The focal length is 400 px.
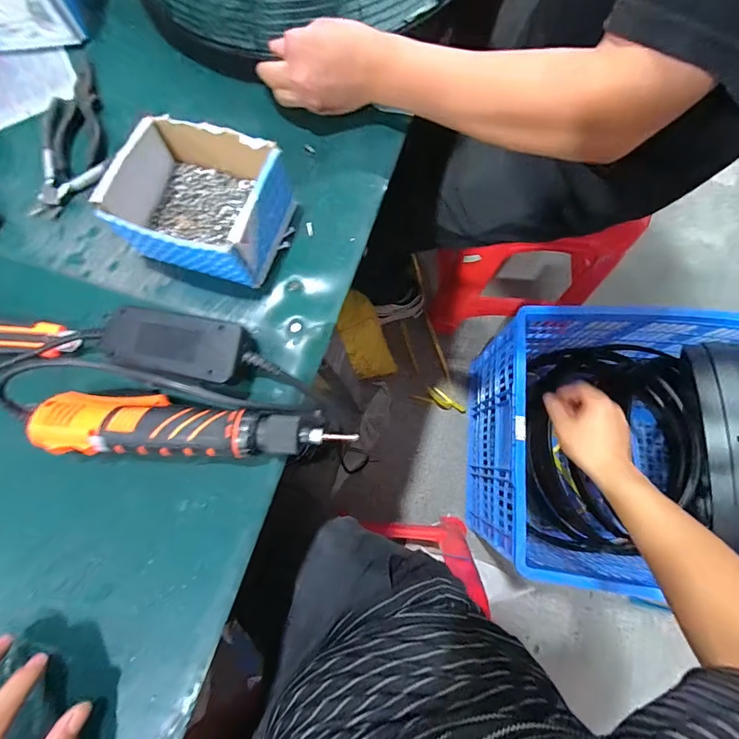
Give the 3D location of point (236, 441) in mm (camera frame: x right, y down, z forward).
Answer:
(-106, 58, 322)

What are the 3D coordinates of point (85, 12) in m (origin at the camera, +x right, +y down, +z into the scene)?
(-0.314, -0.396, 0.444)

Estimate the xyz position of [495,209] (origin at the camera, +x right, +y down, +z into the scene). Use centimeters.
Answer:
(18.5, -23.5, 57.8)

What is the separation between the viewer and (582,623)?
95.3 cm

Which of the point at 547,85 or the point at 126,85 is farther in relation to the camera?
the point at 126,85

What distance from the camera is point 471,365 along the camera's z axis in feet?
3.524

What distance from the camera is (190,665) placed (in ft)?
1.059

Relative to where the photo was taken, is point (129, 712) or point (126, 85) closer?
point (129, 712)

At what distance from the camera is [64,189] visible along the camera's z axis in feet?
1.327

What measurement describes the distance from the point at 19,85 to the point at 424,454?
3.198 feet

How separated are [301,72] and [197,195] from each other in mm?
152

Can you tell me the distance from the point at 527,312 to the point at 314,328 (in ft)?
1.658

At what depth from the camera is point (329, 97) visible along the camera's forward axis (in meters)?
0.390

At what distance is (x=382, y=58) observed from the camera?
0.358 metres

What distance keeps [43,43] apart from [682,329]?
1083 mm

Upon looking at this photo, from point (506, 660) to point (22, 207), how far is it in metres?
0.646

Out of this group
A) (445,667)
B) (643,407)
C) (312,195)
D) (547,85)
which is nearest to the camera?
(547,85)

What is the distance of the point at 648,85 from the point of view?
28.3 cm

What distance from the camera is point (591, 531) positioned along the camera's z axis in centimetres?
87.8

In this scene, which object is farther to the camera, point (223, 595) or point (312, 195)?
point (312, 195)

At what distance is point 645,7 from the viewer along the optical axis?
26.7 cm

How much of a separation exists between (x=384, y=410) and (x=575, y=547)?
544 millimetres

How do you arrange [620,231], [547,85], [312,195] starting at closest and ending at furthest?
1. [547,85]
2. [312,195]
3. [620,231]
